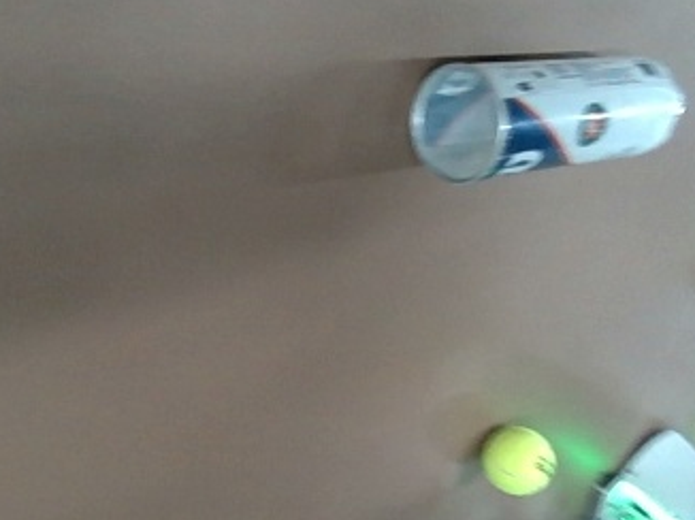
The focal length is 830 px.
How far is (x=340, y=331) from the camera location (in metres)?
0.610

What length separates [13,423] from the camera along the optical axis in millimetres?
458

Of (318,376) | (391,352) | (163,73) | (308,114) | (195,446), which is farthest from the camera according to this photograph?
(391,352)

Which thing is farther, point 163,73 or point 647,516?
point 647,516

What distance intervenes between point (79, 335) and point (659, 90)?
0.439 m

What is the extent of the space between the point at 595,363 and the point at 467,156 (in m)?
0.446

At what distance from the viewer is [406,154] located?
57.6 centimetres

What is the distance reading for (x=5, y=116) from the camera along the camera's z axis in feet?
1.256

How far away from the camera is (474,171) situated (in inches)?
21.28

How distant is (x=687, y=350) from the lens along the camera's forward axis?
1.059 metres

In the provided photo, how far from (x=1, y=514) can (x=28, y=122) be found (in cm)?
24.5

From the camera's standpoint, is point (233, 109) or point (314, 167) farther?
point (314, 167)

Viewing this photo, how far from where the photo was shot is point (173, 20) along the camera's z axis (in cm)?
41.9

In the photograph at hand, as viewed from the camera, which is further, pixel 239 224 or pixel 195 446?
pixel 195 446

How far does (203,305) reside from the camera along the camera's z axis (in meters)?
0.514

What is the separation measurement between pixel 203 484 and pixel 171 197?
0.233m

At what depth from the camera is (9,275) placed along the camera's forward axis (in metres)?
0.419

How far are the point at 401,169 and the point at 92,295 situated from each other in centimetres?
23.2

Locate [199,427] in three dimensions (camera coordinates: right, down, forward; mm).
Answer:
(-103, 116, 559)

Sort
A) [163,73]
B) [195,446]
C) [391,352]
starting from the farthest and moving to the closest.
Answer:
[391,352], [195,446], [163,73]

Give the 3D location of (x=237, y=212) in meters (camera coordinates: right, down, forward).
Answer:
(-0.067, -0.029, 0.500)

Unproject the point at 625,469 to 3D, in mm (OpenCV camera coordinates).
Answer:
(362, 276, 1099)

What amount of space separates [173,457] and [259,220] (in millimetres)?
177
